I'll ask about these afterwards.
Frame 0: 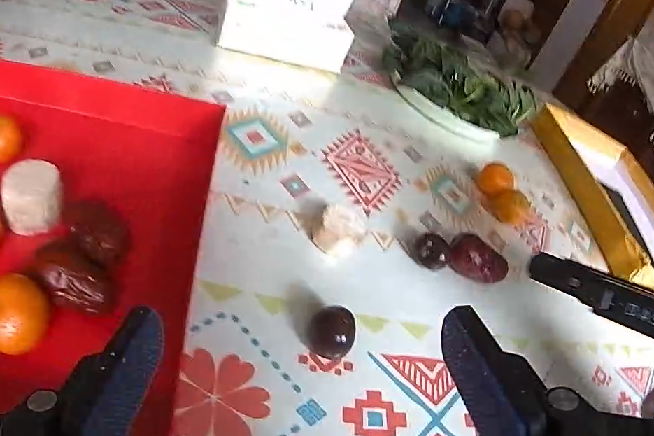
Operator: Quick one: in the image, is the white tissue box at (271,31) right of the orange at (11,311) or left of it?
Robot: right
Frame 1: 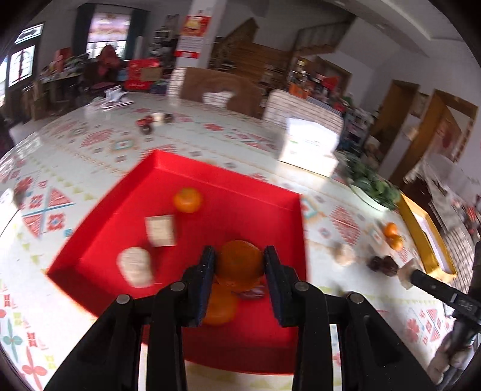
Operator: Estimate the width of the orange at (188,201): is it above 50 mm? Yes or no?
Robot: no
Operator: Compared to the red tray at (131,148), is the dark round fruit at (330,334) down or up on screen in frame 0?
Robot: down
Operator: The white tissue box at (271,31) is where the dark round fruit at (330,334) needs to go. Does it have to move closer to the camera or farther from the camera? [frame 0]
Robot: farther
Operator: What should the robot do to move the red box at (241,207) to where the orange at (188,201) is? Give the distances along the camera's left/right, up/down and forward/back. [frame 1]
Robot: 62 mm to the left, then 7 mm up, then 50 mm back
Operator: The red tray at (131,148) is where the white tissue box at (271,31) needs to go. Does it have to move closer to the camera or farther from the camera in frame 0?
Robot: closer
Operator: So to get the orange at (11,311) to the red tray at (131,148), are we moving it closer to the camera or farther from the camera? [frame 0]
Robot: farther
